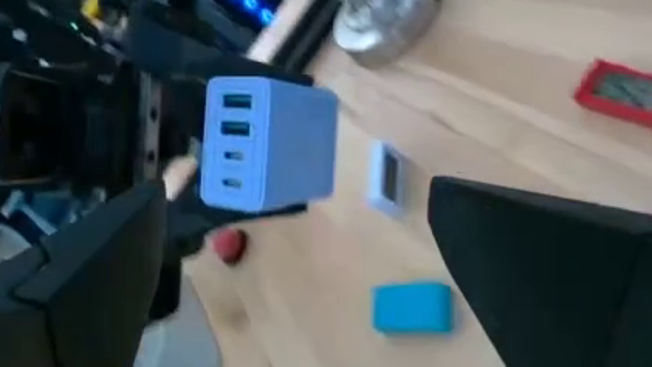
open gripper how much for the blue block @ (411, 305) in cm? 3.5 centimeters.
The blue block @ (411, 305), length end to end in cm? 6.2 centimeters.
